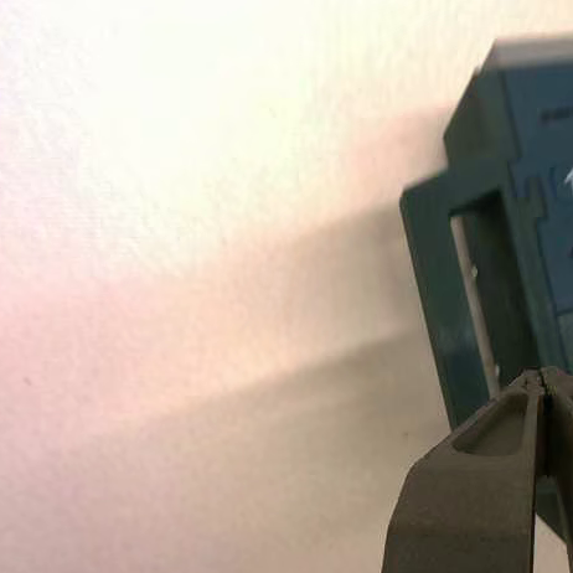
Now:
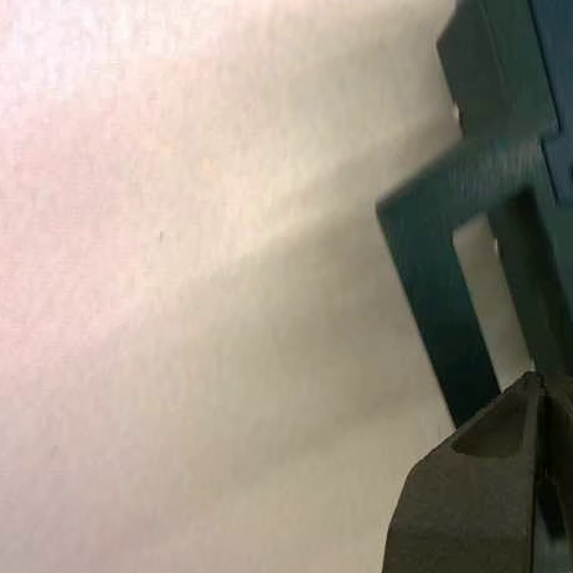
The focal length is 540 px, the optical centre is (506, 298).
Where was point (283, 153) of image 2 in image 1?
[326, 198]
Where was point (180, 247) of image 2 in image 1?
[238, 254]
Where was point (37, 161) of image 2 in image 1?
[154, 184]
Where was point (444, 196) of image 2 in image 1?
[445, 186]
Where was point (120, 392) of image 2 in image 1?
[162, 363]
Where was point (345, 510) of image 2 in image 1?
[325, 498]
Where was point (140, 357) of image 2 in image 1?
[186, 336]
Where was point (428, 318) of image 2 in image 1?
[427, 262]
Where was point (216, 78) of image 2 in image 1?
[289, 145]
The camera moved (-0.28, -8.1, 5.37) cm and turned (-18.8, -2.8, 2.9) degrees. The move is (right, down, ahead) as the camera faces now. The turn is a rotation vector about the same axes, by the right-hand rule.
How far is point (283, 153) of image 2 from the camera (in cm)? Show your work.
Match in image 1: (326, 198)
Lens distortion: small
Corrected for the turn = (326, 198) rotated by (18.8, 2.8, -2.9) degrees = (325, 9)
Shift in y = 9 − 153 = -144 px
Pixels from centre = 9 − 298 = -289 px
Depth = (focal length × move down − pixels from centre × move ahead) / shift = (540 × (-8.1) − (-289) × 5.37) / (-144) = (-4374 − (-1551.93)) / (-144) = -2822.07 / (-144) = 19.6 cm
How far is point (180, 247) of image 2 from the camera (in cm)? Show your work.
Match in image 1: (238, 254)
Lens distortion: small
Corrected for the turn = (238, 254) rotated by (18.8, 2.8, -2.9) degrees = (244, 82)
Shift in y = 82 − 247 = -165 px
Pixels from centre = 82 − 298 = -216 px
Depth = (focal length × move down − pixels from centre × move ahead) / shift = (540 × (-8.1) − (-216) × 5.37) / (-165) = (-4374 − (-1159.92)) / (-165) = -3214.08 / (-165) = 19.5 cm
